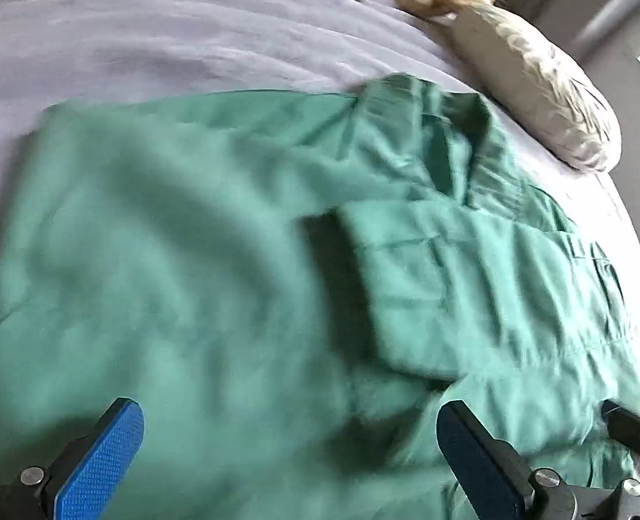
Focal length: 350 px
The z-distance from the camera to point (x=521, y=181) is 0.280 meters.
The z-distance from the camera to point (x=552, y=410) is 0.197 meters.
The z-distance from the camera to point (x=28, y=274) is 0.113 meters.
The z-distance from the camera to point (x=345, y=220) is 0.175 meters.
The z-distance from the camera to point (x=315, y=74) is 0.251 meters.
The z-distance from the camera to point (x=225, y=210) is 0.162 meters.
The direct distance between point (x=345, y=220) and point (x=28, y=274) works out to 0.152 meters.
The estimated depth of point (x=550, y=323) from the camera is 0.215 meters.
